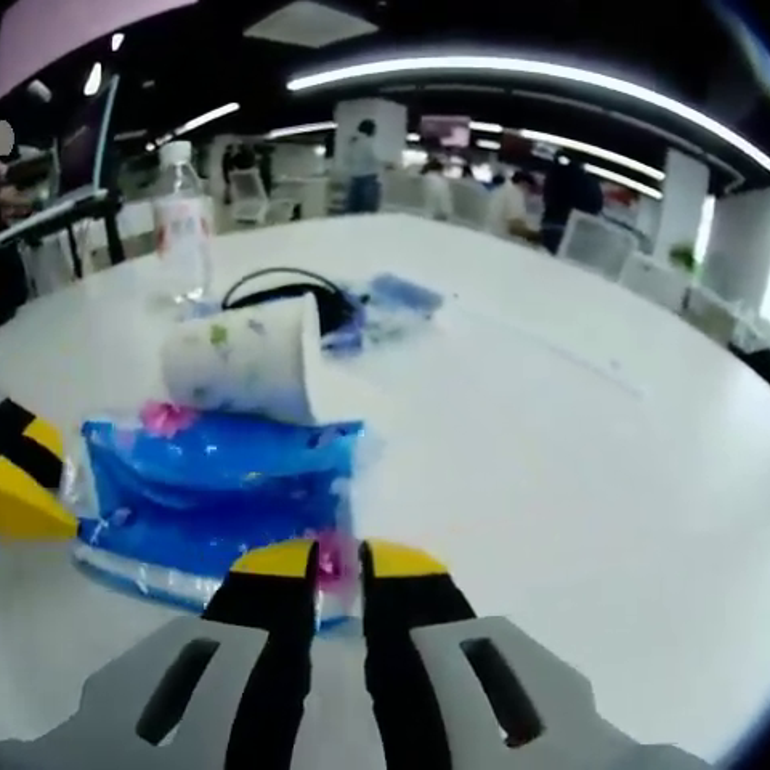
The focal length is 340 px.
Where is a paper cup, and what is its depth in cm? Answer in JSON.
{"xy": [246, 360], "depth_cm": 15.9}
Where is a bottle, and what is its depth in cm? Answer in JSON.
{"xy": [182, 223], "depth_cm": 28.5}
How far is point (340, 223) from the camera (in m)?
0.744
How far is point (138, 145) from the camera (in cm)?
359.2
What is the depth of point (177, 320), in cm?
30.1
